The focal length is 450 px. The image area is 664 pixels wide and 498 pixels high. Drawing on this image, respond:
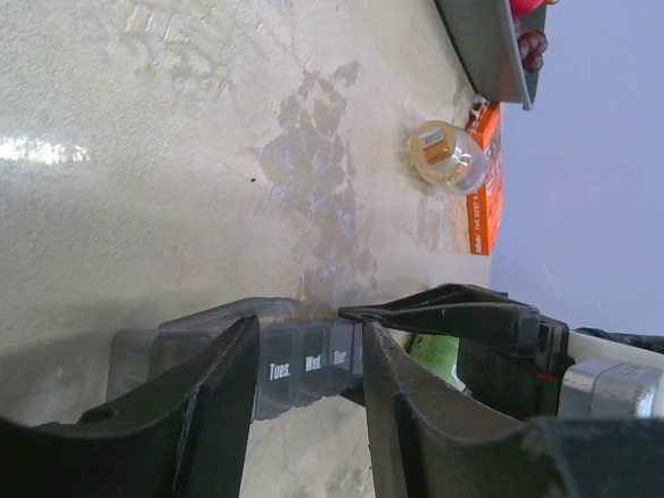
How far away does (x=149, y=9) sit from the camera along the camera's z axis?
15.1 centimetres

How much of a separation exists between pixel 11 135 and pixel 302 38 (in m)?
0.151

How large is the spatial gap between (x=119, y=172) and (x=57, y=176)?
0.020 meters

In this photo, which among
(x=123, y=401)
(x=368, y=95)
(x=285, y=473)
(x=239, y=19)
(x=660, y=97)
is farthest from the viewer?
(x=660, y=97)

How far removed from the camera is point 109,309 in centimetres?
14.6

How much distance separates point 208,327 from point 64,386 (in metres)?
0.052

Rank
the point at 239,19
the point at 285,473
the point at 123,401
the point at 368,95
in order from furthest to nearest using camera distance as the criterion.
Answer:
the point at 368,95
the point at 285,473
the point at 239,19
the point at 123,401

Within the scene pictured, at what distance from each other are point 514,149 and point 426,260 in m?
0.442

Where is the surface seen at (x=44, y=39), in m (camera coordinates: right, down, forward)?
(-0.079, -0.058, 0.123)

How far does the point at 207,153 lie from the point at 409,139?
227mm

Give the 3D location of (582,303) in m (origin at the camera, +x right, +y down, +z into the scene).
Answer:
(0.414, 0.090, 0.723)

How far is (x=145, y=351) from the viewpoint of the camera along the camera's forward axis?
146 millimetres

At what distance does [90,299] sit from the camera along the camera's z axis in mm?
140

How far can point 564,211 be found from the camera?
28.91 inches

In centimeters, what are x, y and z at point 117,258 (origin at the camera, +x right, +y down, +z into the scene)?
(-7.1, 0.3, 14.7)

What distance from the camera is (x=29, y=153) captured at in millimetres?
122

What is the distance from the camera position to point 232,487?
10.5 centimetres

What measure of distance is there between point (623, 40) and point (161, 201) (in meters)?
0.805

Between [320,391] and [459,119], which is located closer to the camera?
[320,391]

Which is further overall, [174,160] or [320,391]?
[320,391]

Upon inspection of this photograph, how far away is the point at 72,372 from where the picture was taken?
136 millimetres

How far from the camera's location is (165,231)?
164 millimetres

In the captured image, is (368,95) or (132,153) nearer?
(132,153)
